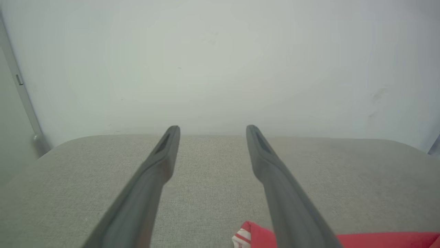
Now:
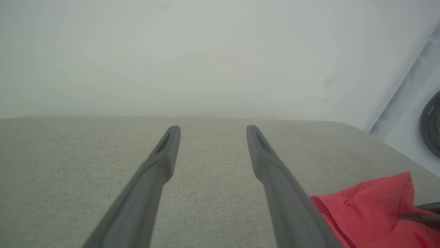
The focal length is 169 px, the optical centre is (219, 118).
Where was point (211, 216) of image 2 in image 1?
[268, 225]
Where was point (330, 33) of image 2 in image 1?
[374, 49]
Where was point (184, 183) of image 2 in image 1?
[241, 195]
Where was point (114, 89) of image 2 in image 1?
[170, 111]
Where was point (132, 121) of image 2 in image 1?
[189, 139]
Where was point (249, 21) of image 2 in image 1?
[289, 46]
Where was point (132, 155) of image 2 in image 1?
[195, 168]
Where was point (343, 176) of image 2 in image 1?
[397, 198]
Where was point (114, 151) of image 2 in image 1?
[181, 164]
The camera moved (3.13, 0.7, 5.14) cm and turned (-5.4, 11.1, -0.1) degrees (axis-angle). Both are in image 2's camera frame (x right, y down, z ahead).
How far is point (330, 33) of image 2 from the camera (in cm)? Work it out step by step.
In image 1: (374, 49)
Lens distortion: too large to triangulate
Depth by eye ≈ 64.7 cm
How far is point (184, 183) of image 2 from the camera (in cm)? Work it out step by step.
In image 1: (241, 195)
Lens distortion: small
Without the rotation = (241, 195) rotated by (5.4, -11.1, 0.1) degrees = (208, 176)
Shift in x = 208 - 184 = 24 px
Pixels from centre = 208 - 219 = -11 px
Depth = (focal length * move right - pixels from centre * move ahead) / shift = (169 * 3.13 - (-11) * 5.14) / 24 = (528.97 - (-56.54)) / 24 = 585.51 / 24 = 24.4 cm
